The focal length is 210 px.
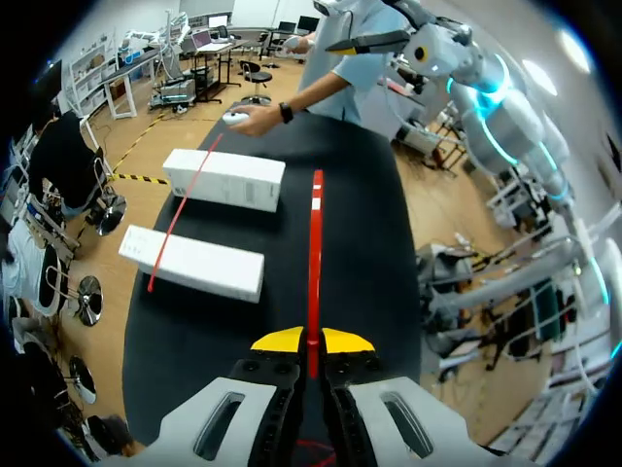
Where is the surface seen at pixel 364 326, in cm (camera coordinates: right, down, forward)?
(10.7, 18.7, 41.3)

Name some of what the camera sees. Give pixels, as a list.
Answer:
- red tape (313, 253)

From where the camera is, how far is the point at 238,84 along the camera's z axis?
2.145 m

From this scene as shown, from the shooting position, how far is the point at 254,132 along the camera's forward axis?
1.490 feet

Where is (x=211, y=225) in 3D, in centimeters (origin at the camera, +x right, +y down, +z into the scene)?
(-23.9, -3.5, 43.0)

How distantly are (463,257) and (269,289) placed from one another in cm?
112.8

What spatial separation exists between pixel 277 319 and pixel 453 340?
1.091m

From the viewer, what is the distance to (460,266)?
3.852ft

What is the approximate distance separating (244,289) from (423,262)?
120.3cm

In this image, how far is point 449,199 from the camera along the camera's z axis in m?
2.116

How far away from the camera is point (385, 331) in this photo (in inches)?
16.45

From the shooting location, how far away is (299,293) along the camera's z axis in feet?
1.359

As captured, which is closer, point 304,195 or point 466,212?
point 304,195

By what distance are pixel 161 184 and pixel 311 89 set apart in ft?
4.843

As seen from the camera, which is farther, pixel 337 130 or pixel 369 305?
pixel 337 130

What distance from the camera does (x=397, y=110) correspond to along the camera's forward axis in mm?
1456

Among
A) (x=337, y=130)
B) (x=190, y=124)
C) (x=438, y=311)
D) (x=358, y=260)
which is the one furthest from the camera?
(x=190, y=124)

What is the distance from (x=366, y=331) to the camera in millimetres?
409
